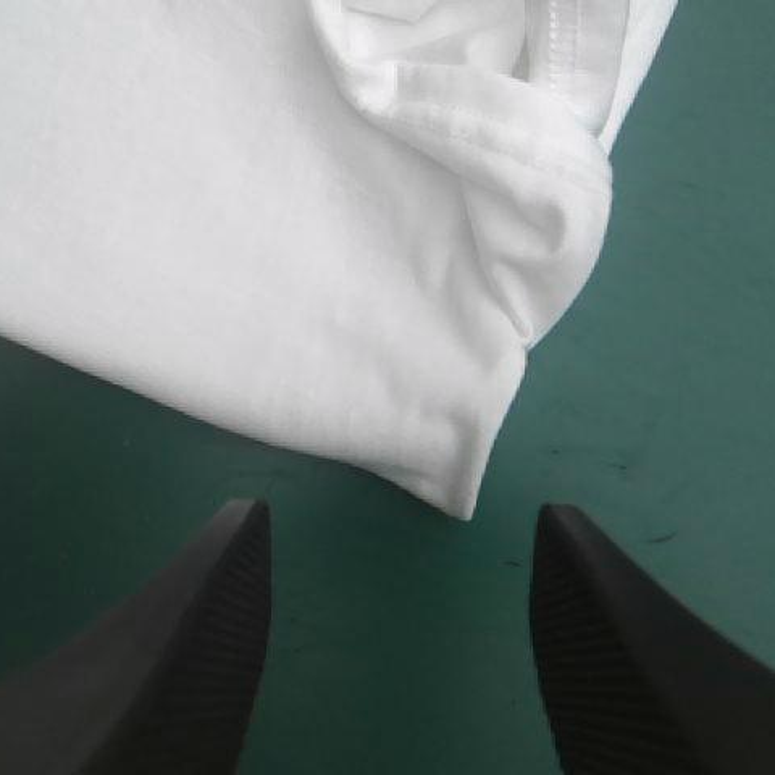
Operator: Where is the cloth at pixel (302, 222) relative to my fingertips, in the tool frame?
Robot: left 2.8 cm, up 2.5 cm, forward 13.2 cm
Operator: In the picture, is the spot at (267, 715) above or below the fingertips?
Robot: below
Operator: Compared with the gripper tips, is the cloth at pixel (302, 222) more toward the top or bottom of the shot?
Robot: top
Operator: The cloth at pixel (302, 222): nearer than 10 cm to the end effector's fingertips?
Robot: no
